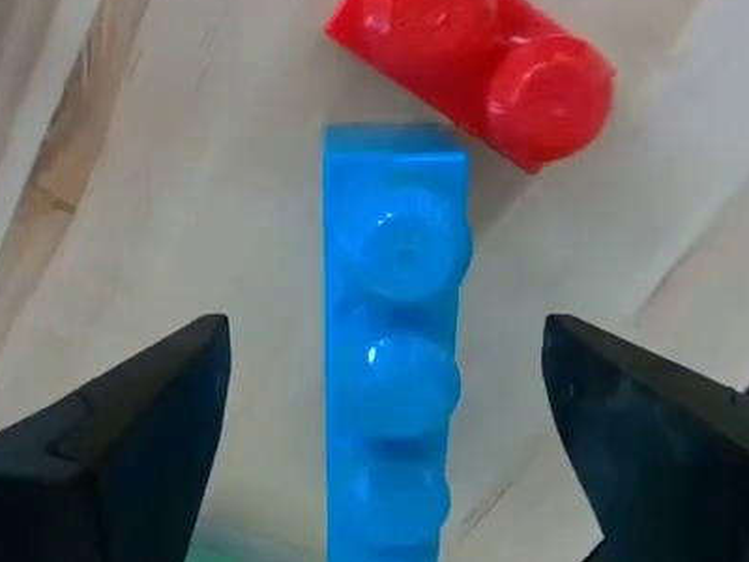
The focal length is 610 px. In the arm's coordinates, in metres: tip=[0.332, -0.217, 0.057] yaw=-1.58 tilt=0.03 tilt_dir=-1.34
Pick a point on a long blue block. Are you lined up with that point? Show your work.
Long blue block: pixel (394, 338)
Spot straight below the gripper: (384, 305)
Gap right in the picture: about 0.002 m
Gap up in the picture: about -0.007 m
Picture right, in the arm's axes = (cos(yaw), sin(yaw)) = (cos(-1.58), sin(-1.58)) = (-0.009, -1.000)
Picture up, in the arm's axes = (-sin(yaw), cos(yaw)) = (1.000, -0.009)
Move = gap right * picture right + gap up * picture up = 0.002 * (-0.009, -1.000) + (-0.007) * (1.000, -0.009) = (-0.007, -0.002) m
Goal = tip + move = (0.332, -0.217) + (-0.007, -0.002) = (0.325, -0.219) m
Length of the move = sqrt((-0.007)^2 + (-0.002)^2) = 0.007 m
Lined up (within 0.02 m)? 0.007 < 0.02, so yes
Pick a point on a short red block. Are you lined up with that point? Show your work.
Short red block: pixel (478, 40)
Spot straight below the gripper: (384, 305)
Gap right in the picture: about 0.020 m
Gap up in the picture: about 0.051 m
Picture right, in the arm's axes = (cos(yaw), sin(yaw)) = (cos(-1.58), sin(-1.58)) = (-0.009, -1.000)
Picture up, in the arm's axes = (-sin(yaw), cos(yaw)) = (1.000, -0.009)
Move = gap right * picture right + gap up * picture up = 0.020 * (-0.009, -1.000) + 0.051 * (1.000, -0.009) = (0.051, -0.020) m
Goal = tip + move = (0.332, -0.217) + (0.051, -0.020) = (0.383, -0.237) m
Length of the move = sqrt(0.051^2 + (-0.020)^2) = 0.055 m
Lined up (within 0.02 m)? 0.055 >= 0.02, so no
